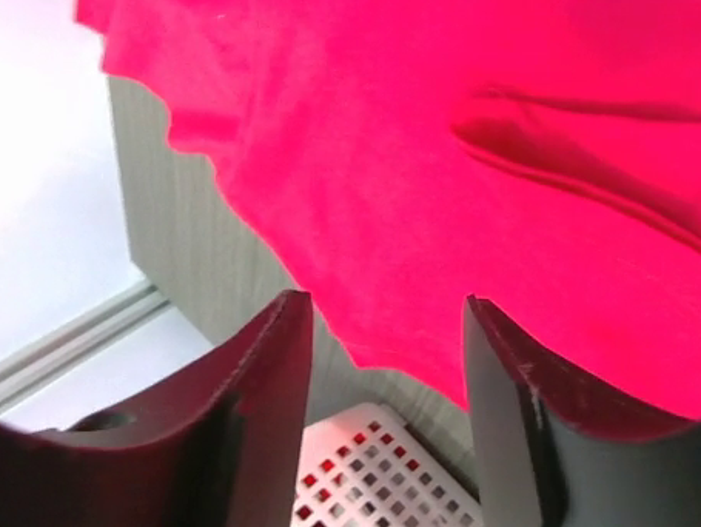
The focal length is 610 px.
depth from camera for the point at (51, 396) 57.2 cm.
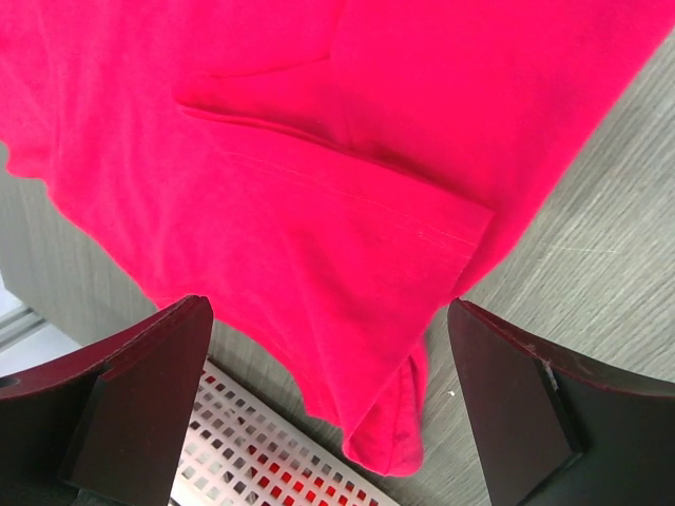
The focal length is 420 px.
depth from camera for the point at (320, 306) 22.1 cm.
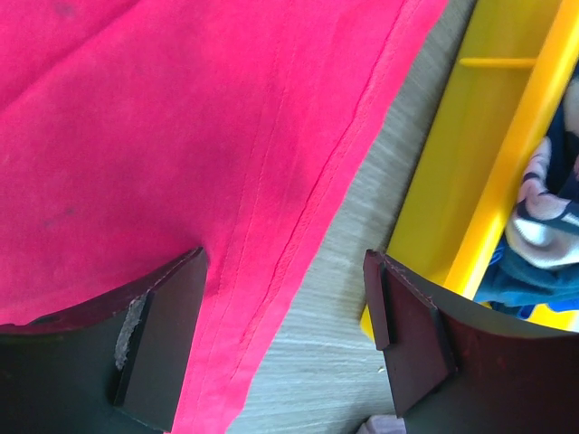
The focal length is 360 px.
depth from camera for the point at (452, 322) 7.5 cm.
